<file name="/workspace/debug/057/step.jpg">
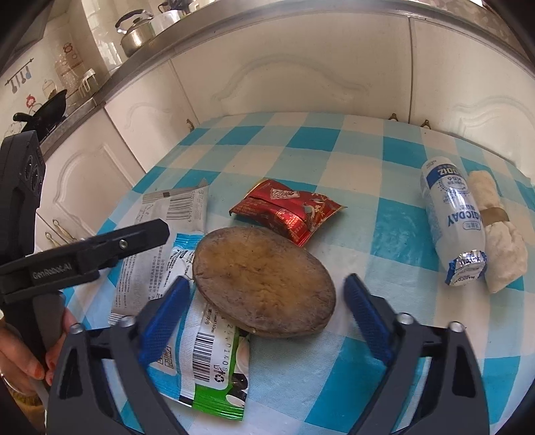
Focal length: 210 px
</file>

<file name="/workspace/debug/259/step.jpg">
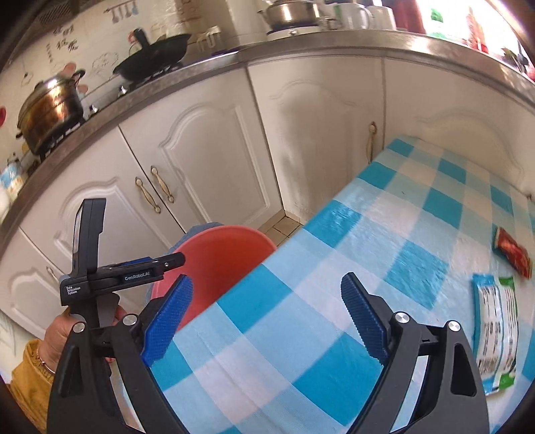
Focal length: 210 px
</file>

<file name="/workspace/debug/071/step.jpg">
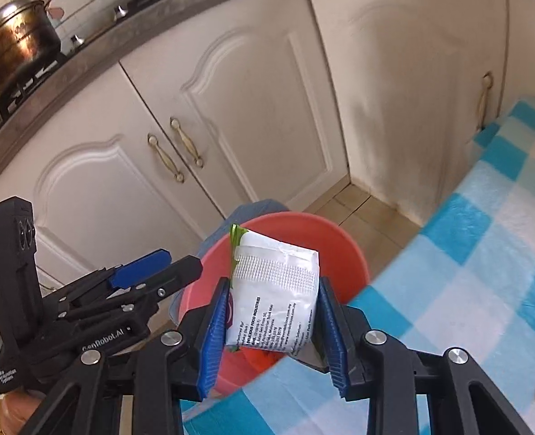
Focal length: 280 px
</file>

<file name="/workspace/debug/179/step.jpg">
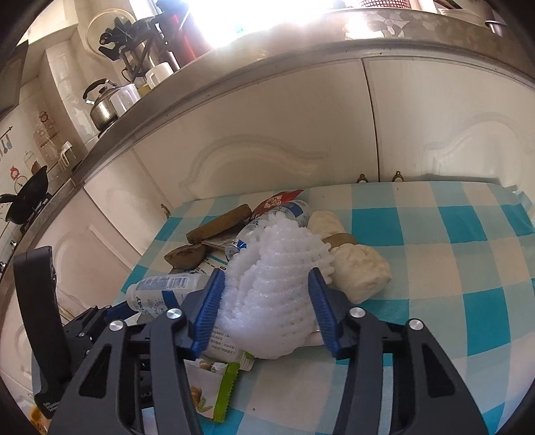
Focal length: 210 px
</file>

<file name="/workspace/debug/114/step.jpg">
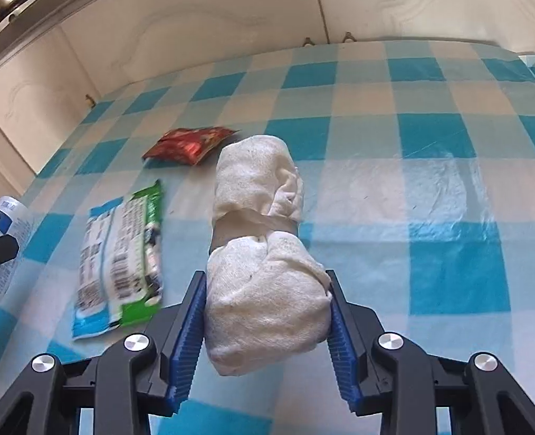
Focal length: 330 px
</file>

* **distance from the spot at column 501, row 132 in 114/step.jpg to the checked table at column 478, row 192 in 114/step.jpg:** 7 centimeters.
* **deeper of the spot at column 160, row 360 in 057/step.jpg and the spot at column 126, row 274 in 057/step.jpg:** The spot at column 126, row 274 in 057/step.jpg.
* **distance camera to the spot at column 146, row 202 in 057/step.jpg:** 20 centimeters.
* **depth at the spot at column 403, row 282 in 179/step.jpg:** 14 centimeters.
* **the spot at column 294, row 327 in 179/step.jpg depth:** 11 centimeters.
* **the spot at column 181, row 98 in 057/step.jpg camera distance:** 35 centimeters.
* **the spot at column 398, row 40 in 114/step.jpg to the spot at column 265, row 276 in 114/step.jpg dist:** 37 centimeters.
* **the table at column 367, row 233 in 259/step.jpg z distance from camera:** 19 centimeters.
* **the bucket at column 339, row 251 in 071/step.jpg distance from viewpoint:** 33 centimeters.
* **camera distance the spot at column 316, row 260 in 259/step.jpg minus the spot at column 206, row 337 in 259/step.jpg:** 3 centimeters.
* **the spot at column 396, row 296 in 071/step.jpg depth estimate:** 17 centimeters.
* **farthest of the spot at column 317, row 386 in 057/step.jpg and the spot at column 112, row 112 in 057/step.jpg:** The spot at column 112, row 112 in 057/step.jpg.
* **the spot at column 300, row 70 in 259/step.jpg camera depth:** 41 centimeters.
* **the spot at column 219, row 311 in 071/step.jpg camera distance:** 10 centimeters.
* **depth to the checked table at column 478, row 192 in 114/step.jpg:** 17 centimeters.
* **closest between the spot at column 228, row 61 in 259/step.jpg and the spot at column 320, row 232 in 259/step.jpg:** The spot at column 320, row 232 in 259/step.jpg.
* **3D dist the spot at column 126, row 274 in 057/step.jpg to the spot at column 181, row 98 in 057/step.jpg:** 38 centimeters.
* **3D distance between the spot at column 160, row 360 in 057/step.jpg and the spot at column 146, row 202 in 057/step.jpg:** 17 centimeters.
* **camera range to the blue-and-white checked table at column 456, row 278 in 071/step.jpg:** 16 centimeters.
